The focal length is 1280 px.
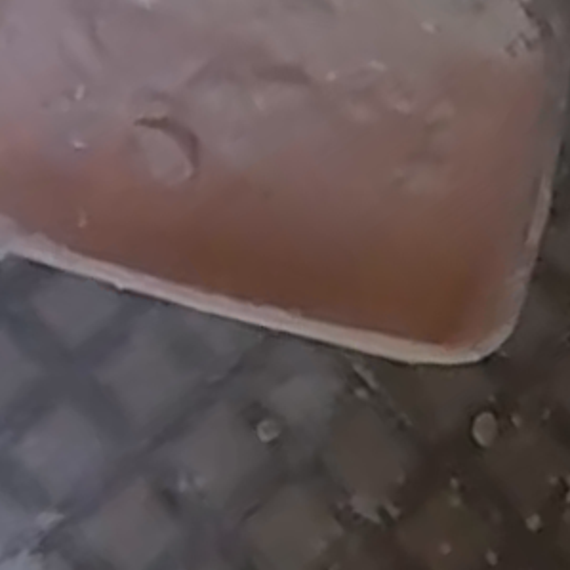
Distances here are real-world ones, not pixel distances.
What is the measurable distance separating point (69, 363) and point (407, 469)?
0.334 meters

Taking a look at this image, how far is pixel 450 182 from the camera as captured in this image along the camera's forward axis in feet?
1.189

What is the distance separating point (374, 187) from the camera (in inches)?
14.41

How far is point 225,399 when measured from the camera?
122.4cm

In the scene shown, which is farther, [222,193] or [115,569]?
[115,569]

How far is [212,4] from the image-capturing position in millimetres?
377

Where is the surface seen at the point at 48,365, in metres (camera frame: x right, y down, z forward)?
(-0.226, 0.076, 1.224)

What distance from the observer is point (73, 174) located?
1.206 feet

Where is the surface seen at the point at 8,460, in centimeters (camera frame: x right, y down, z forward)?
(-25.4, 16.1, 118.5)

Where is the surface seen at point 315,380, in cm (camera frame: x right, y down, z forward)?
(2.9, 9.0, 123.0)

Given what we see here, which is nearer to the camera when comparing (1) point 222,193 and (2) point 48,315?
(1) point 222,193

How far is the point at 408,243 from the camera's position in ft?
1.182

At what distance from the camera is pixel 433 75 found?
14.67 inches

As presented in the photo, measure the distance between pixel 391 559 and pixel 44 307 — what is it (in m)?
0.405

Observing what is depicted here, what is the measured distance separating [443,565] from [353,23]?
0.873 meters

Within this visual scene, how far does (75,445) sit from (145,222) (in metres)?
0.864

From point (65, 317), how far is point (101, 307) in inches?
1.42

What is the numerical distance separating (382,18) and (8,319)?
3.009 feet

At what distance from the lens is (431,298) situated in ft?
1.168

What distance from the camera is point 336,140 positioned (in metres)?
0.371

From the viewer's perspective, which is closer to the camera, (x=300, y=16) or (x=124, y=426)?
(x=300, y=16)
